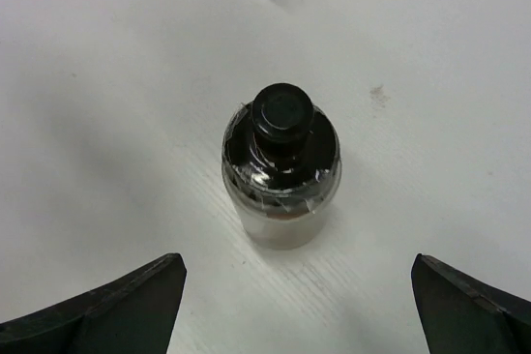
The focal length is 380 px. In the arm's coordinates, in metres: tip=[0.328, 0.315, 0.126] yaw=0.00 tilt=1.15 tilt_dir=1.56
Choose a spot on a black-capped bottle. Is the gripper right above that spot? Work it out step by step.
Black-capped bottle: at (280, 161)
Going straight down, the gripper lands at: (293, 288)
Error right in the image ≈ -0.007 m
Error up in the image ≈ 0.045 m
Image right, in the arm's axes = (cos(yaw), sin(yaw)) = (cos(0.00), sin(0.00)) = (1.000, 0.000)
Image up, in the arm's axes = (-sin(yaw), cos(yaw)) = (0.000, 1.000)
Move = error right × image right + error up × image up = -0.007 × (1.000, 0.000) + 0.045 × (0.000, 1.000) = (-0.007, 0.045) m
Goal = tip + move = (0.328, 0.315) + (-0.007, 0.045) = (0.321, 0.360) m
Distance to move = √((-0.007)² + 0.045²) = 0.046 m
Lined up (within 0.02 m)? 0.046 ≥ 0.02, so no
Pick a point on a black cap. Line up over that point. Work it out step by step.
Black cap: at (282, 108)
Going straight down, the gripper lands at: (293, 288)
Error right in the image ≈ -0.005 m
Error up in the image ≈ 0.057 m
Image right, in the arm's axes = (cos(yaw), sin(yaw)) = (cos(0.00), sin(0.00)) = (1.000, 0.000)
Image up, in the arm's axes = (-sin(yaw), cos(yaw)) = (0.000, 1.000)
Move = error right × image right + error up × image up = -0.005 × (1.000, 0.000) + 0.057 × (0.000, 1.000) = (-0.005, 0.057) m
Goal = tip + move = (0.328, 0.315) + (-0.005, 0.057) = (0.323, 0.372) m
Distance to move = √((-0.005)² + 0.057²) = 0.057 m
Lined up before moving (within 0.02 m)? 0.057 ≥ 0.02, so no
